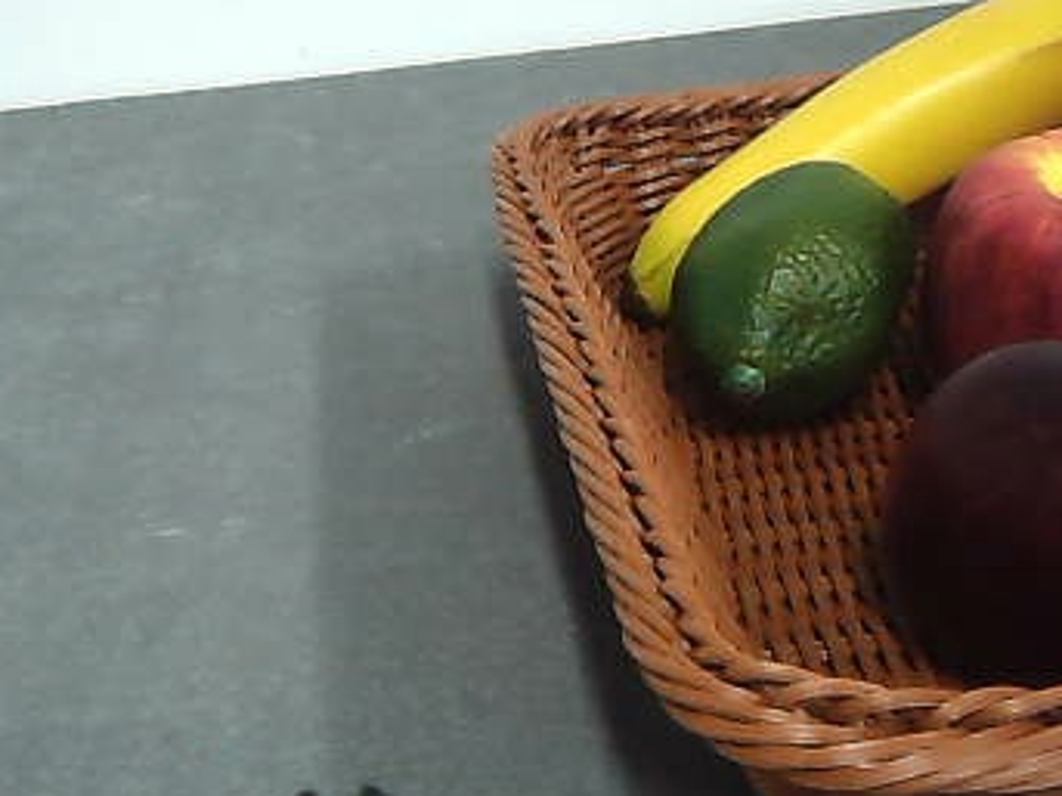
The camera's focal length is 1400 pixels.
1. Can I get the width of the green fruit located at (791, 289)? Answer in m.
Somewhere near 0.068 m.
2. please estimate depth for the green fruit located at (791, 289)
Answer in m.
Estimated at 0.337 m.
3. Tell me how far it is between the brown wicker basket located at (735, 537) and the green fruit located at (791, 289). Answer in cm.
About 6.1 cm, straight-line.
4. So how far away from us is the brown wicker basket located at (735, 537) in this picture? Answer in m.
Maybe 0.331 m.
